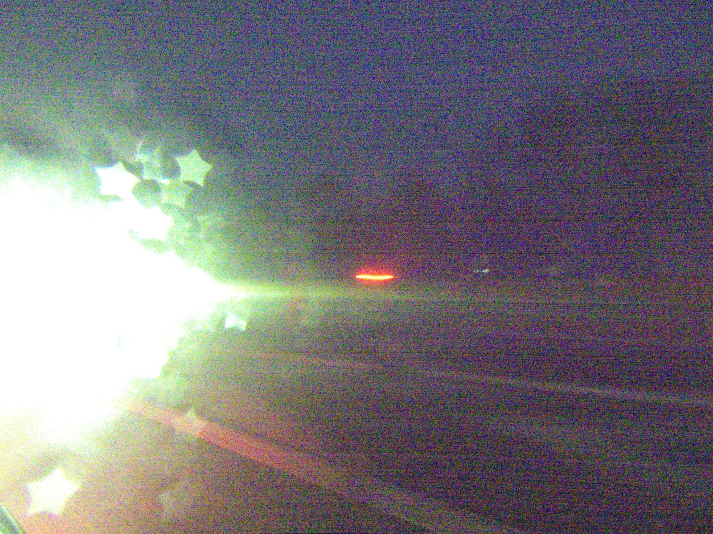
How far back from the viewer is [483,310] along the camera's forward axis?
43.2ft

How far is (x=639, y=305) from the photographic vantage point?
13.6 metres

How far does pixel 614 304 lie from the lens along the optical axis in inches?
620

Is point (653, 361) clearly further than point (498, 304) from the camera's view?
No

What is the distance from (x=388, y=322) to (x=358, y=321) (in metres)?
0.95

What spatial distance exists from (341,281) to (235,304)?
17.8 feet

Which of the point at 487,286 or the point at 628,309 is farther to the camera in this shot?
the point at 487,286

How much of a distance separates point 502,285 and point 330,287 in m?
7.76

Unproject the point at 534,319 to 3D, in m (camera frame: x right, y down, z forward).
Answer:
(4.14, 1.20, 10.72)

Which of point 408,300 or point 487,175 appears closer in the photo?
point 408,300

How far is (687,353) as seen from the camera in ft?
23.2

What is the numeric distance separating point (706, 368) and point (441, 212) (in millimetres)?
67506

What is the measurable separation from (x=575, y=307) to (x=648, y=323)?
342 cm

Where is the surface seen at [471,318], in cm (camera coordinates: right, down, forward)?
(295, 130, 1170)

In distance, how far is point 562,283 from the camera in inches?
652

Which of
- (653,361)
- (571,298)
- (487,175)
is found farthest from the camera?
(487,175)

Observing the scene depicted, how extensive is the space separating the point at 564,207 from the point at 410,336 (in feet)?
132

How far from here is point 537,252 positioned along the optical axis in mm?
50617

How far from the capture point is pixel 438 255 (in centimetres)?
5154

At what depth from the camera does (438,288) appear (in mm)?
18721

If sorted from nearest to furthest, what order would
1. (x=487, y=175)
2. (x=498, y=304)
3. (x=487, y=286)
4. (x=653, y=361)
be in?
(x=653, y=361) → (x=498, y=304) → (x=487, y=286) → (x=487, y=175)

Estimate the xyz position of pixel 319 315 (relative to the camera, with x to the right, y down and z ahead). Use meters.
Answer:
(-1.13, 1.40, 13.26)

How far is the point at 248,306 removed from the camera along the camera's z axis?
16692 mm
